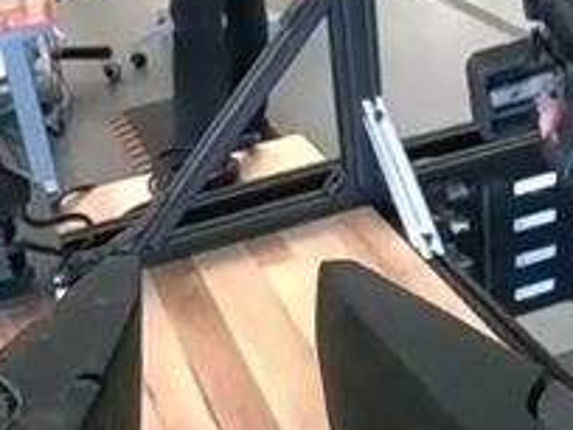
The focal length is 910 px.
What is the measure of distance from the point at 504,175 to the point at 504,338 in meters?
0.264

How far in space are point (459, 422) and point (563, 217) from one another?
0.966 metres

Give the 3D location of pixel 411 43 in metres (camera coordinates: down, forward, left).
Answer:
(-0.667, 3.598, -0.470)

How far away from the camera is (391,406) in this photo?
0.087 meters

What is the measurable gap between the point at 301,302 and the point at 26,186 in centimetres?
27.1

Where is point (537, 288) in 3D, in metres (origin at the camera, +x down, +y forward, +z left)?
(0.076, 1.031, -0.264)

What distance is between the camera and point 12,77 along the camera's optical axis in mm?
1842

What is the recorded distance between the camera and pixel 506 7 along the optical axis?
3675 millimetres

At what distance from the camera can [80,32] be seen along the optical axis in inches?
149.73

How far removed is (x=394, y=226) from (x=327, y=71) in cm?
16.2

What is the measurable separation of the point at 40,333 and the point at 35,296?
778mm

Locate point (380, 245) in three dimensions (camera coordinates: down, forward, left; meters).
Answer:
(0.027, 0.859, -0.082)

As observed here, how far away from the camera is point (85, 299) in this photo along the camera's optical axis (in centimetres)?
9.2

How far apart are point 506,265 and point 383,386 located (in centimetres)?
94.3

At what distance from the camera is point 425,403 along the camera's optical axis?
7.8cm

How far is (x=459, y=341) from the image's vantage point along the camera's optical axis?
86 millimetres

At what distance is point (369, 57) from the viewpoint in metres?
0.846

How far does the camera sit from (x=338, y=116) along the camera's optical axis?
0.879m
